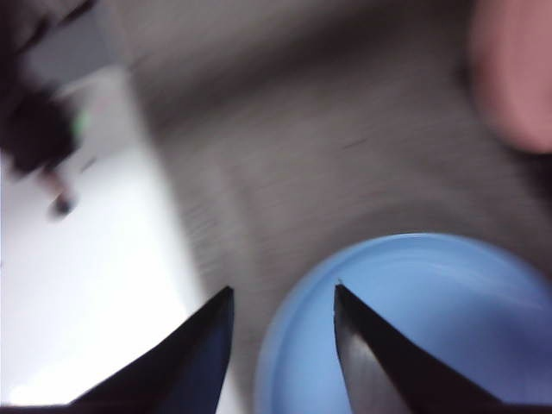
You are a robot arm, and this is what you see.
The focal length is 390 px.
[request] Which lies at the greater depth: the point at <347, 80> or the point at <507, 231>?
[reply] The point at <347, 80>
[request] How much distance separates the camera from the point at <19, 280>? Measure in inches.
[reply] 12.2 inches
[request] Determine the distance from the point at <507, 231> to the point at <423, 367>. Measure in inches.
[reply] 9.5 inches
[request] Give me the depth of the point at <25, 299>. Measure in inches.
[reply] 12.0 inches
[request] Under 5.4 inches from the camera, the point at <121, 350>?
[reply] Nope
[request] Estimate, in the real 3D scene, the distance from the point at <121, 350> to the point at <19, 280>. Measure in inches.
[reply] 4.1 inches
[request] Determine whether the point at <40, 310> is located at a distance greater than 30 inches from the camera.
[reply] Nope
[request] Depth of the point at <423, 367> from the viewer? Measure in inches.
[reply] 3.0 inches
